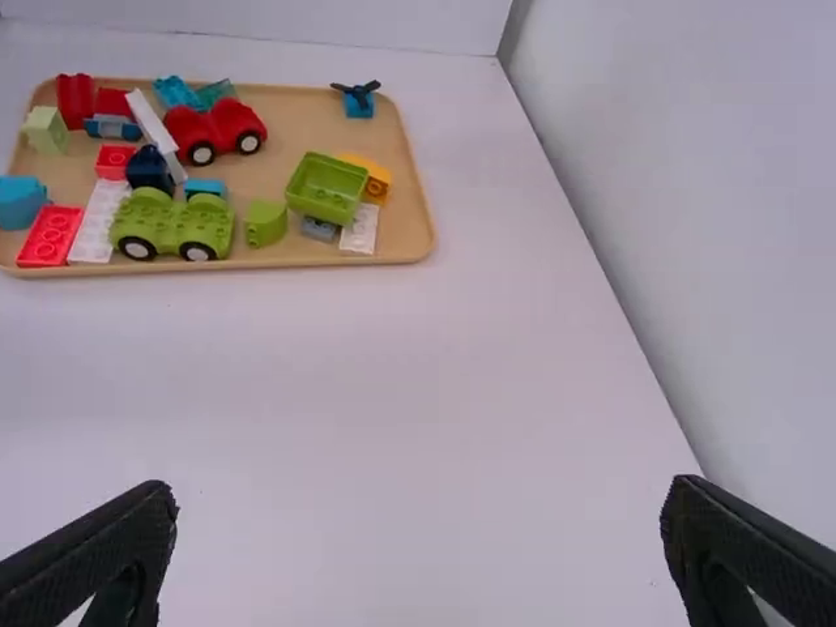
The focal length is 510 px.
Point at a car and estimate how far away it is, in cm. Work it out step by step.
Position in the image: (230, 127)
Endpoints: (176, 139), (259, 118)
Apparent size = sqrt((259 - 176)^2 + (139 - 118)^2) = 86 px
Real size ≈ 8.5 cm
Depth = focal length * real size / apparent size = 510 * 8.5 / 86 = 50.4 cm
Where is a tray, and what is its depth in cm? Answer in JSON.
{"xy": [306, 120], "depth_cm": 58.1}
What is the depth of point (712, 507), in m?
0.080
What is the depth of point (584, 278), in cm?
52.9
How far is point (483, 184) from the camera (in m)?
0.584
